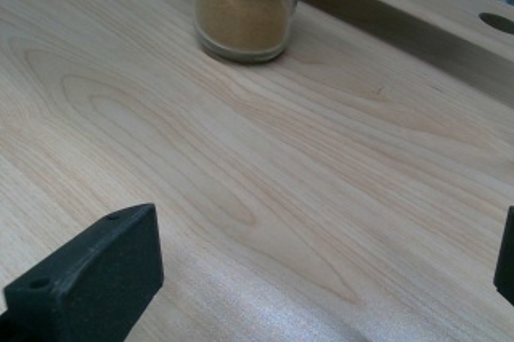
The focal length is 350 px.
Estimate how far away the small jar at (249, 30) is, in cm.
16.4
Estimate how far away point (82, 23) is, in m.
0.162
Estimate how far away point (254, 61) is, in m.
0.168
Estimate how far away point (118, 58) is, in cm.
15.0
